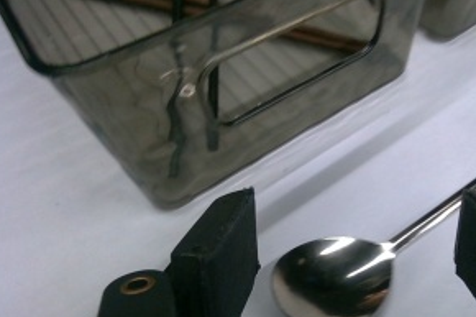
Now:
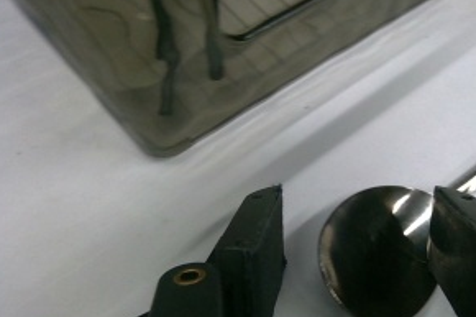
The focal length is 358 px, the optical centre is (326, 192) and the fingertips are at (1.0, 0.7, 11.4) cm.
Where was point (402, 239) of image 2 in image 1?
[350, 277]
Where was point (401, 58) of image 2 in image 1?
[365, 130]
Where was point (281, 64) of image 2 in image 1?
[267, 135]
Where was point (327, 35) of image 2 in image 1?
[306, 112]
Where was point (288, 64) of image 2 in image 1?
[272, 135]
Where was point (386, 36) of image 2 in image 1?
[354, 112]
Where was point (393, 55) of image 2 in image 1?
[359, 127]
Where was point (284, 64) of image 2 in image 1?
[270, 135]
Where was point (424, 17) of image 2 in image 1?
[385, 96]
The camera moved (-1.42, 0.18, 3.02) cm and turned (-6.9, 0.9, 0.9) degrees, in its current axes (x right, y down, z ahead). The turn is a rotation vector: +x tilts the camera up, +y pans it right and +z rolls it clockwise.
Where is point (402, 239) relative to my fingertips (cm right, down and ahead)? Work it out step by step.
In image 1: (350, 277)
Lens distortion: small
Corrected for the turn = (350, 277) rotated by (6.9, -0.9, -0.9) degrees = (345, 232)
Shift in x = 345 - 402 = -57 px
Pixels from centre = 345 - 326 = 19 px
Depth = (focal length × move right - pixels from centre × move ahead) / shift = (358 × (-1.42) - 19 × 3.02) / (-57) = (-508.36 - 57.38) / (-57) = -565.74 / (-57) = 9.9 cm
Right of the camera = (x - centre x) × depth / focal length = (402 - 326) × 9.9 / 358 = 2.1 cm
Down from the camera = (y - centre y) × depth / focal length = (239 - 192) × 9.9 / 358 = 1.3 cm
From the fingertips = (right, down, depth) - fingertips = (2.1, 1.3, 9.9) - (1.0, 0.7, 11.4) = (1.1, 0.6, -1.5) cm
Would the fingertips close on that exact spot? yes
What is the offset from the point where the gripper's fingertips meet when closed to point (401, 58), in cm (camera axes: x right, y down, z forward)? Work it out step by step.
In image 1: (365, 130)
Lens distortion: small
Corrected for the turn = (365, 130) rotated by (6.9, -0.9, -0.9) degrees = (359, 84)
Shift in x = 359 - 401 = -42 px
Pixels from centre = 359 - 326 = 33 px
Depth = (focal length × move right - pixels from centre × move ahead) / shift = (358 × (-1.42) - 33 × 3.02) / (-42) = (-508.36 - 99.66) / (-42) = -608.02 / (-42) = 14.5 cm
Right of the camera = (x - centre x) × depth / focal length = (401 - 326) × 14.5 / 358 = 3.0 cm
Down from the camera = (y - centre y) × depth / focal length = (58 - 192) × 14.5 / 358 = -5.4 cm
From the fingertips = (right, down, depth) - fingertips = (3.0, -5.4, 14.5) - (1.0, 0.7, 11.4) = (2.0, -6.1, 3.1) cm
Would the fingertips close on that exact spot? no
